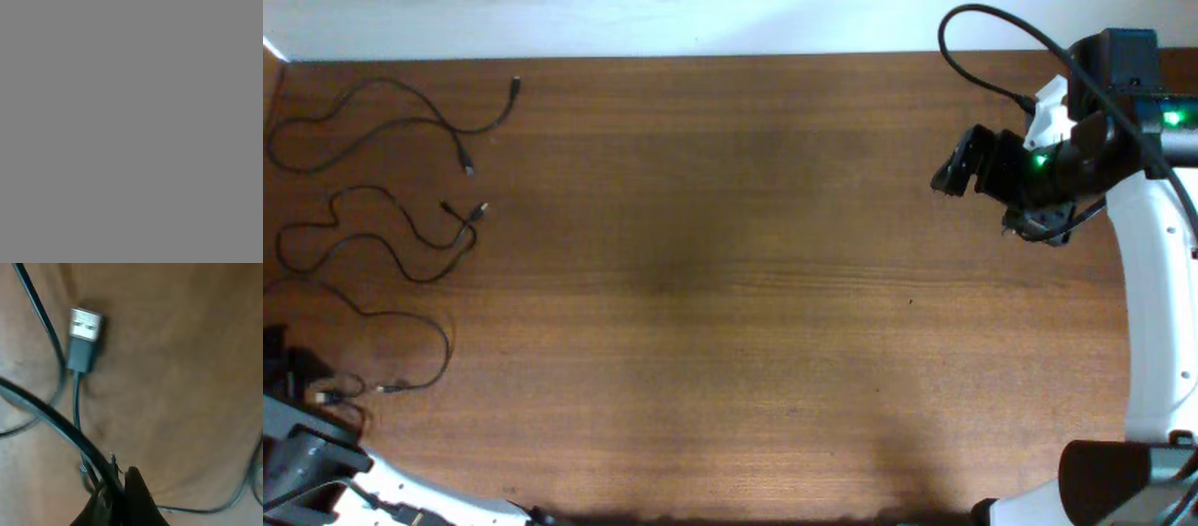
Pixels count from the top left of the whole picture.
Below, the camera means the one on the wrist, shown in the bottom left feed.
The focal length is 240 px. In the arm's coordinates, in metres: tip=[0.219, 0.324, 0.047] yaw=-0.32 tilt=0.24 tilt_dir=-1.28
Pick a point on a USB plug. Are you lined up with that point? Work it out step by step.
USB plug: at (84, 332)
Spot straight below the gripper: (111, 390)
Gap right in the image ≈ -0.012 m
Gap up in the image ≈ 0.039 m
Image right, in the arm's axes = (cos(yaw), sin(yaw)) = (cos(-0.32), sin(-0.32)) = (0.949, -0.315)
Image up, in the arm's axes = (-sin(yaw), cos(yaw)) = (0.315, 0.949)
Move = gap right · image right + gap up · image up = -0.012 · (0.949, -0.315) + 0.039 · (0.315, 0.949) = (0.001, 0.041) m
Goal = tip + move = (0.219, 0.324) + (0.001, 0.041) = (0.220, 0.365) m
Length of the move = √(0.001² + 0.041²) = 0.041 m
Lined up (within 0.02 m)? 0.041 ≥ 0.02, so no
